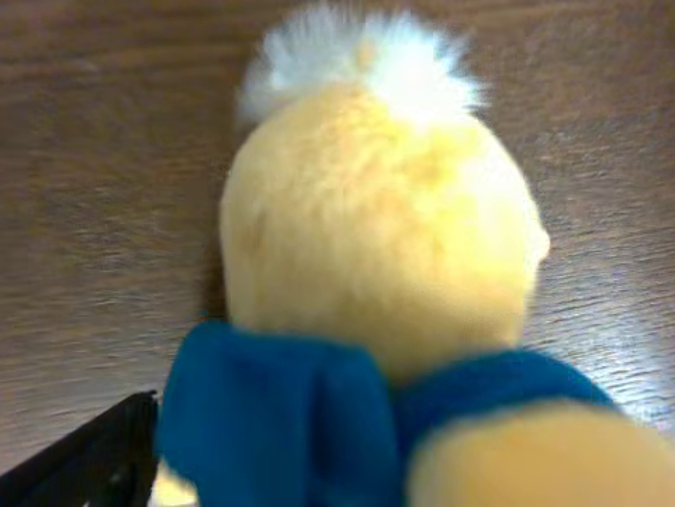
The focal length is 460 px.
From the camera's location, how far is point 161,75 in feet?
0.345

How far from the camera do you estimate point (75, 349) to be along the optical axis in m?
0.115

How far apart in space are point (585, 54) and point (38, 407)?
0.162 meters

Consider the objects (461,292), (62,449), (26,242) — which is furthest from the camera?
(26,242)

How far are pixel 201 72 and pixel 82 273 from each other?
0.057m

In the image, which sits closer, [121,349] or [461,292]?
[461,292]

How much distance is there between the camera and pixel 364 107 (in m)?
0.096

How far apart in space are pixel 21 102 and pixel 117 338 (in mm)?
60

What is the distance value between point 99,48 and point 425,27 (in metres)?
0.075

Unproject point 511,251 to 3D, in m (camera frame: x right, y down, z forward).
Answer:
(0.037, 0.000, 0.096)

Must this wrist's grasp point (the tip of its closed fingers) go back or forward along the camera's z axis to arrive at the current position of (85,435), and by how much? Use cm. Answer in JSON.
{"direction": "back", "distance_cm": 2.2}

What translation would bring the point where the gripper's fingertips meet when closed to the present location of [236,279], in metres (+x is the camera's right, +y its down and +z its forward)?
(-0.022, -0.028, 0.002)

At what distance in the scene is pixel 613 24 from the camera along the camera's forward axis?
0.346 feet

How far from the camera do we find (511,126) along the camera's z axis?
109 mm

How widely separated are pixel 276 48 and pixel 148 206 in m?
0.048

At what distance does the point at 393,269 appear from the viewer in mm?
89

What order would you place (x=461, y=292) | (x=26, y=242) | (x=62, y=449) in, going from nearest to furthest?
(x=62, y=449) < (x=461, y=292) < (x=26, y=242)

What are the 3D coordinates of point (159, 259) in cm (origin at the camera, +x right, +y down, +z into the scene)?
(-4.3, 0.2, 11.2)

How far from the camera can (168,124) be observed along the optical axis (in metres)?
0.107

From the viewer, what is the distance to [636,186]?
11.2cm

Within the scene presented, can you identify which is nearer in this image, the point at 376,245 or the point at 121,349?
the point at 376,245

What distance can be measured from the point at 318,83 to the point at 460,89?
3.4 cm

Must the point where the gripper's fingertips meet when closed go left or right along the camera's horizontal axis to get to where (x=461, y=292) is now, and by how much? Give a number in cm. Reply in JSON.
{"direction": "right", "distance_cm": 2.4}

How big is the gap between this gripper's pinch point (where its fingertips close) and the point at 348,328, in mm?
20

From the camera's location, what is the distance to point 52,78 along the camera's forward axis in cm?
10.5

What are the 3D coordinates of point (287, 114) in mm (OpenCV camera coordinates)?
(-11, -29, 97)

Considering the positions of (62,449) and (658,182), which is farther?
(658,182)
